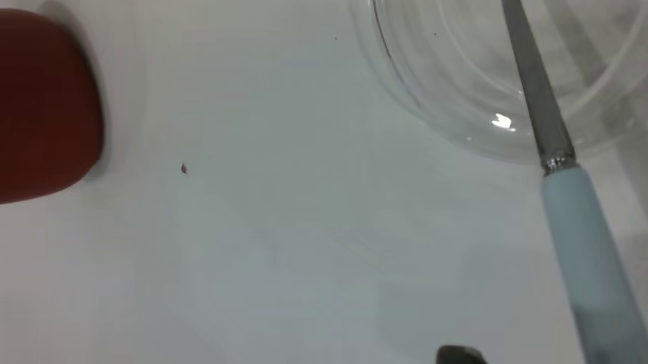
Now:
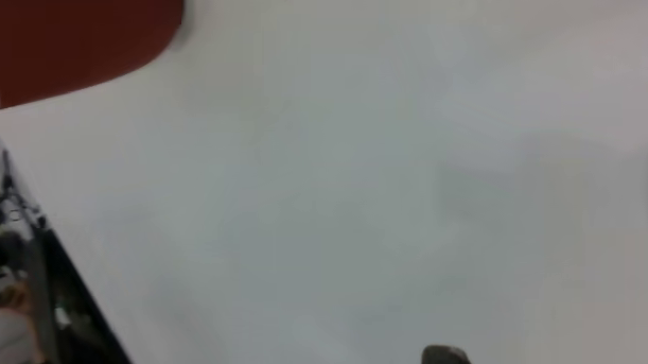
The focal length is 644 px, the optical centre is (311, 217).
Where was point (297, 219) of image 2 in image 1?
[168, 346]
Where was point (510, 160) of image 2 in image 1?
[333, 338]
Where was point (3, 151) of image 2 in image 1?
out of view
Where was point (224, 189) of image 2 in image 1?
[108, 305]
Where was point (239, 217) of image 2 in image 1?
[117, 332]
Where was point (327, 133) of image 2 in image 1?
[203, 281]
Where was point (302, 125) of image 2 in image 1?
[184, 270]
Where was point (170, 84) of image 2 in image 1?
[78, 205]
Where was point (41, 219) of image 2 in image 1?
out of view
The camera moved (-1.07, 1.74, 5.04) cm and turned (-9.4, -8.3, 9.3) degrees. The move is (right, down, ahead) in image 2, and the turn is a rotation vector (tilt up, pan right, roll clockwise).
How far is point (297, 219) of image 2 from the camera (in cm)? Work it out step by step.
In image 1: (168, 346)
Lens distortion: small
Corrected for the turn = (168, 346) rotated by (9.4, 8.3, -9.3) degrees = (279, 251)
Parallax in y = 251 - 219 = 32 px
Pixels from centre = 251 - 217 = 34 px
Depth = (focal length × move down - pixels from centre × move ahead) / parallax = (644 × 1.74 - 34 × 5.04) / 32 = (1120.56 - 171.36) / 32 = 949.2 / 32 = 29.7 cm
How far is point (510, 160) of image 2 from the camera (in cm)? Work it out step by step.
In image 1: (333, 338)
Lens distortion: small
Corrected for the turn = (333, 338) rotated by (9.4, 8.3, -9.3) degrees = (437, 220)
Parallax in x = 437 - 510 = -73 px
Pixels from centre = 437 - 311 = 126 px
Depth = (focal length × move right - pixels from centre × move ahead) / parallax = (644 × (-1.07) - 126 × 5.04) / (-73) = (-689.08 - 635.04) / (-73) = -1324.12 / (-73) = 18.1 cm
